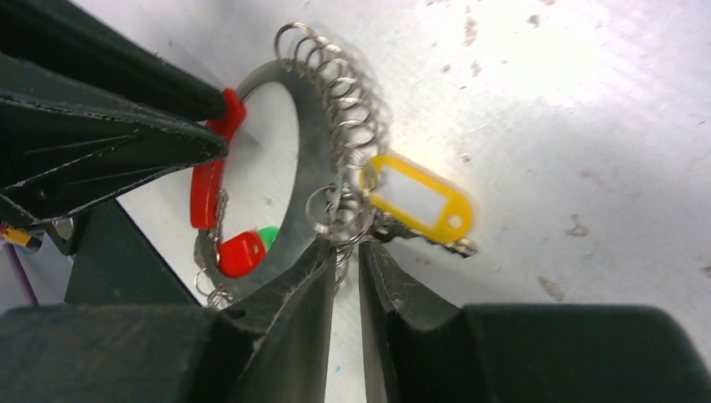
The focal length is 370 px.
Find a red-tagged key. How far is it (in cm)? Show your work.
Location: (243, 252)
Endpoints: (231, 238), (249, 272)
Apparent span = √((249 - 231)² + (272 - 238)²) = 38 px
Actual span ≈ 2.1 cm
Depth = focal length · actual span / apparent span = 370 · 2.1 / 38 = 20.4 cm
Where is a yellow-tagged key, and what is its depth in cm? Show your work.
Location: (413, 195)
Endpoints: (374, 172), (468, 229)
Apparent span = √((468 - 374)² + (229 - 172)²) = 110 px
Actual span ≈ 4.4 cm
Depth = focal length · actual span / apparent span = 370 · 4.4 / 110 = 14.8 cm
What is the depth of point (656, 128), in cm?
10.8
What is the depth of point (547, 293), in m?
0.131
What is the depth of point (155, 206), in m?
0.237
